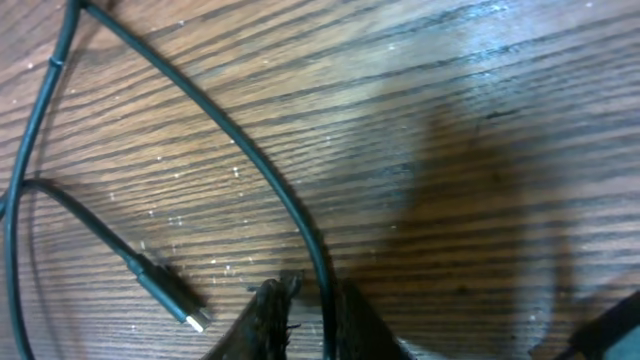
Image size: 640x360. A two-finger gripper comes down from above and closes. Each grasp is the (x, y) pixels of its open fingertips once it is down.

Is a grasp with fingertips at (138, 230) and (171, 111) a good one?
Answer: No

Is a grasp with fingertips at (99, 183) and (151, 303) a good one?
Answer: No

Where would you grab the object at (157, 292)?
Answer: [[133, 308], [170, 211]]

